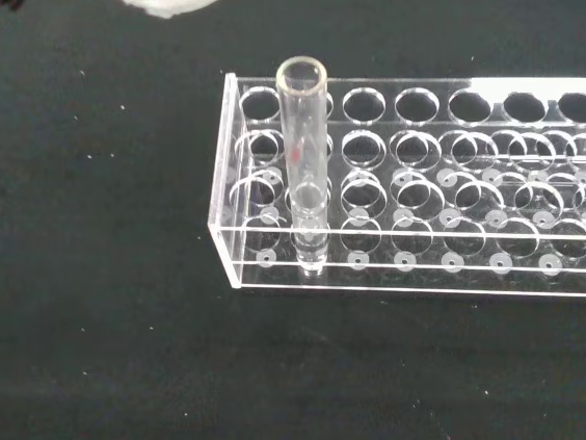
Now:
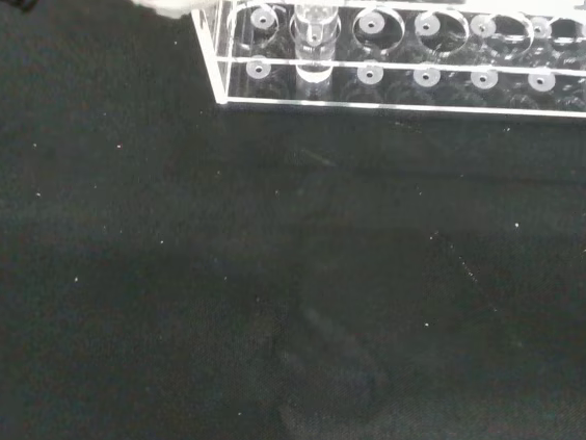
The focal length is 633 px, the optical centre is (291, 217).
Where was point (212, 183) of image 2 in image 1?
[228, 360]
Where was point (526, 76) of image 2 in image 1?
[487, 261]
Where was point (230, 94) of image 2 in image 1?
[242, 281]
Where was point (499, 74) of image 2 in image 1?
[464, 261]
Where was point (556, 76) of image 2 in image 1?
[513, 261]
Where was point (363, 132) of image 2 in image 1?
[353, 311]
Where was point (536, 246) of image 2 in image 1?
[504, 411]
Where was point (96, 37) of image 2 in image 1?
[133, 236]
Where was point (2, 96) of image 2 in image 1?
[56, 288]
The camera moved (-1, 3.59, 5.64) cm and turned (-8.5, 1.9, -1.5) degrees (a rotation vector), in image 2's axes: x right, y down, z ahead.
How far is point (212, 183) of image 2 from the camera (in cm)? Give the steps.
In image 1: (228, 360)
Lens distortion: small
Corrected for the turn = (228, 360) rotated by (8.5, -1.9, 1.5) degrees = (206, 262)
Shift in y = 262 - 183 = 79 px
Pixels from centre = 262 - 217 = 45 px
Depth = (focal length · move down - pixels from centre · move ahead) / shift = (633 · 3.59 - 45 · 5.64) / 79 = (2272.47 - 253.8) / 79 = 2018.67 / 79 = 25.6 cm
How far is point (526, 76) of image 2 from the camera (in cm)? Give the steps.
In image 1: (487, 261)
Lens distortion: small
Corrected for the turn = (487, 261) rotated by (8.5, -1.9, 1.5) degrees = (464, 172)
Shift in y = 172 - 76 = 96 px
Pixels from centre = 172 - 217 = -45 px
Depth = (focal length · move down - pixels from centre · move ahead) / shift = (633 · 3.59 - (-45) · 5.64) / 96 = (2272.47 - (-253.8)) / 96 = 2526.27 / 96 = 26.3 cm
